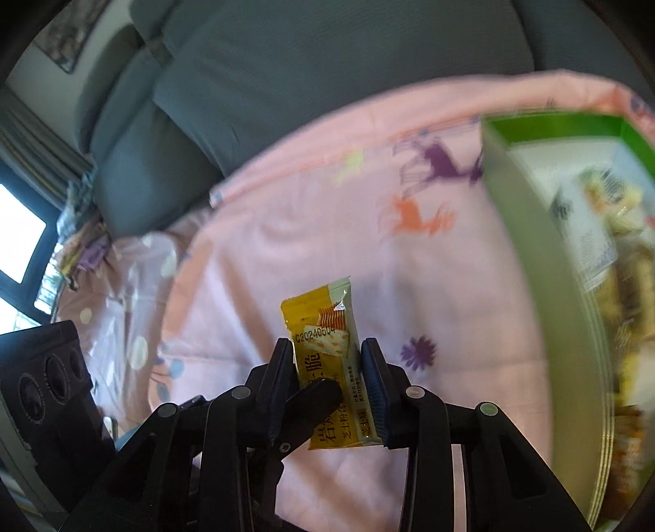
The range from the camera to the green box @ 528,213 is 112 mm.
The distance between the lens and the spot at 421,94 is 256 mm.
In this image, the depth of the spot at 176,174 is roughly 483 mm.
Depth comparison of the spot at 535,306 and the spot at 229,321: the farther is the spot at 229,321.
